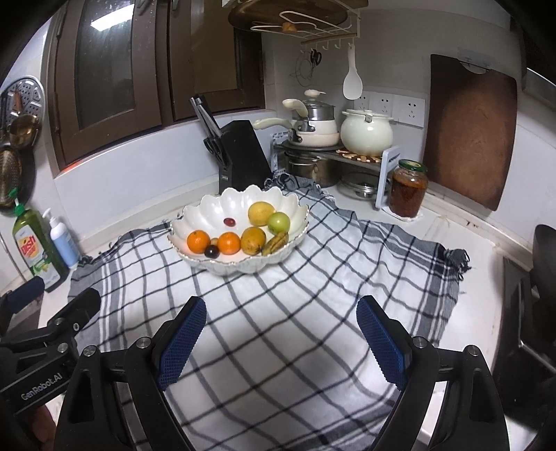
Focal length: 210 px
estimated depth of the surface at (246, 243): 394 mm
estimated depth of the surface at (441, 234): 453 mm
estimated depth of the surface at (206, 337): 276 mm
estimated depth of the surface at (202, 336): 277 mm
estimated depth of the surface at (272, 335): 280 mm
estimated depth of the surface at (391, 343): 68 mm
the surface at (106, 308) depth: 303 mm
